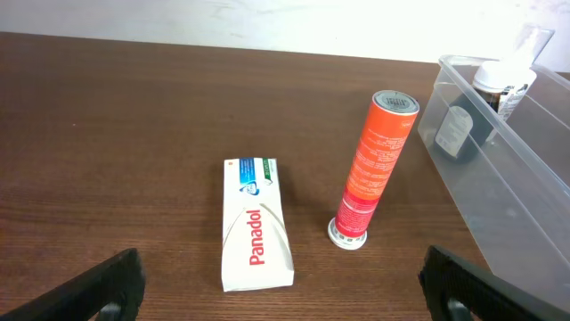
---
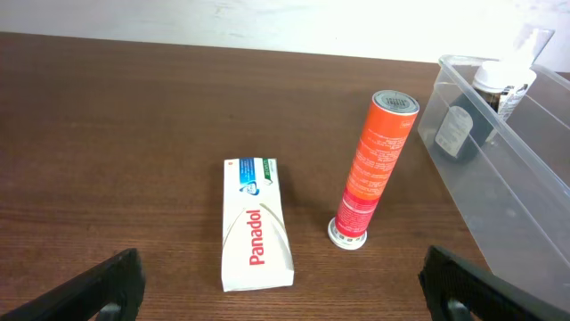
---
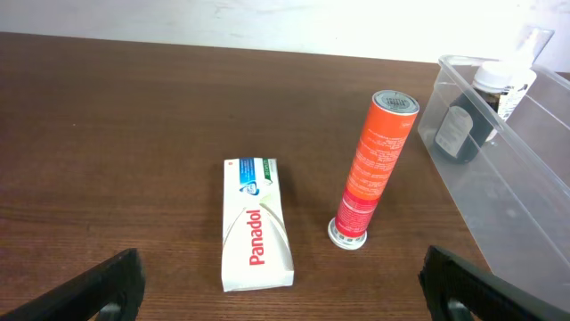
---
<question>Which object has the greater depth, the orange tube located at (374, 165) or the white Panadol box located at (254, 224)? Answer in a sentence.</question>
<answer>It would be the white Panadol box.</answer>
